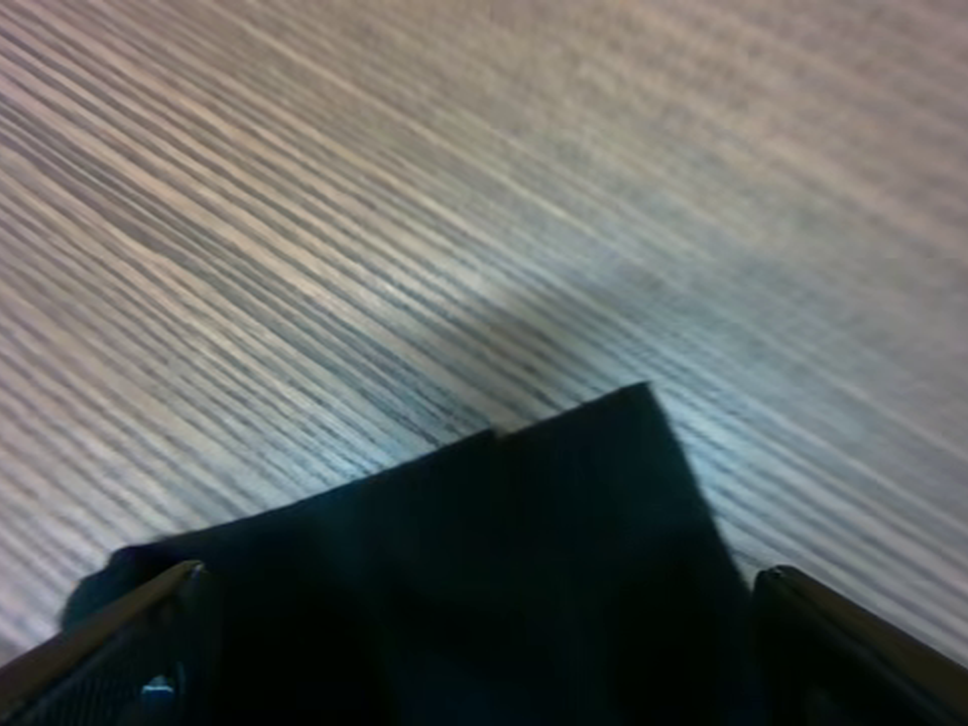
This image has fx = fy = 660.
How far would the fingers have to move in a straight line to touch the black fabric @ column 501, row 585? Answer in inches.
=> 1.6 inches
